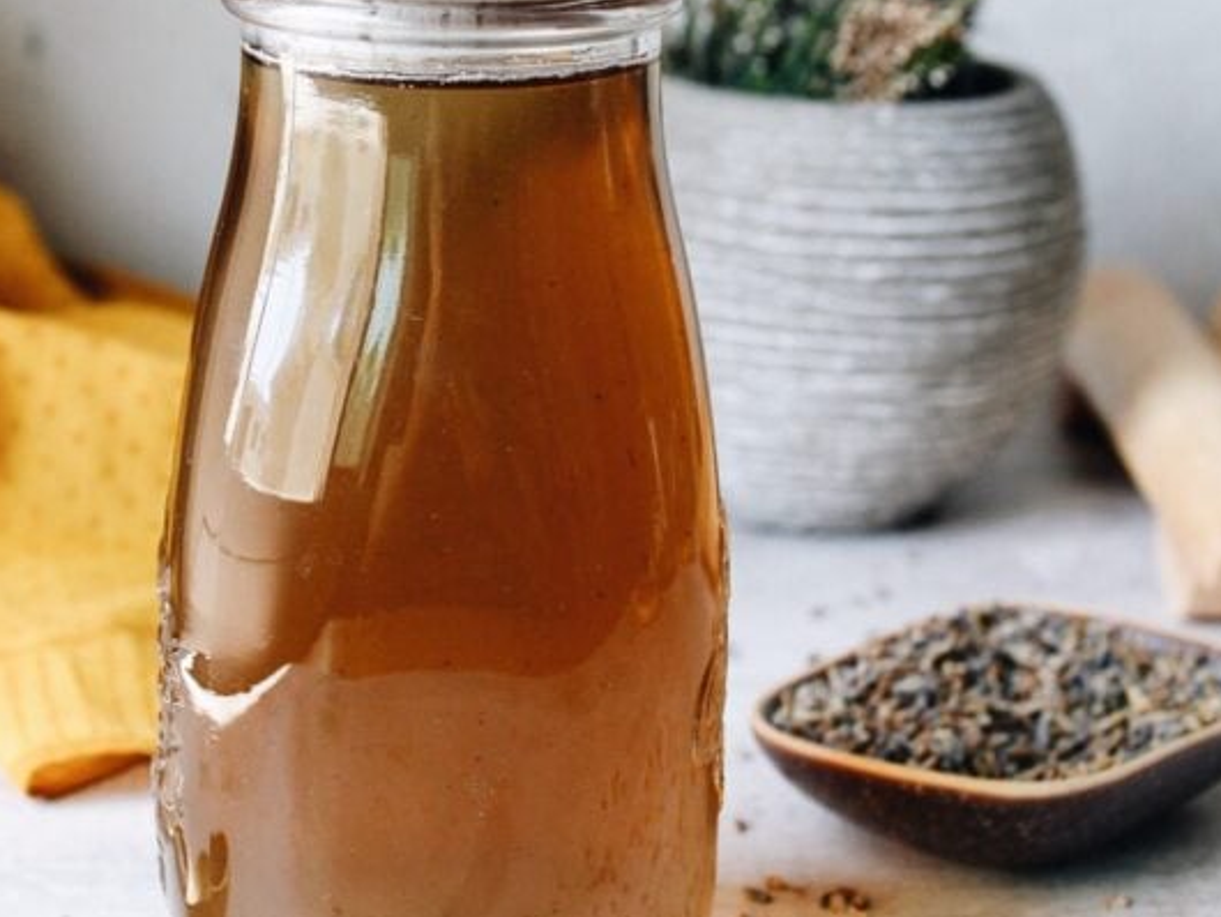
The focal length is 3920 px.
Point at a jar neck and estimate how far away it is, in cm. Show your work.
Position in the image: (452, 31)
Edges: (245, 31), (660, 35)
Apparent span = √((660 - 245)² + (35 - 31)²) = 415 px
Physical span ≈ 5.6 cm
Depth = focal length × physical span / apparent span = 3920 × 5.6 / 415 = 52.9 cm
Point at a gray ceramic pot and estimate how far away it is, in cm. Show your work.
Position in the image: (871, 289)
Edges: (812, 528), (918, 104)
Apparent span = √((918 - 812)² + (528 - 104)²) = 437 px
Physical span ≈ 8.9 cm
Depth = focal length × physical span / apparent span = 3920 × 8.9 / 437 = 79.8 cm
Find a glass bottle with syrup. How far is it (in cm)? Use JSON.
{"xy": [445, 434], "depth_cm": 52.6}
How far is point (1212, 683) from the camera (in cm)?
67.0
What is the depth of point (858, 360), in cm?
79.9
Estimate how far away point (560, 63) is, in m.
0.531
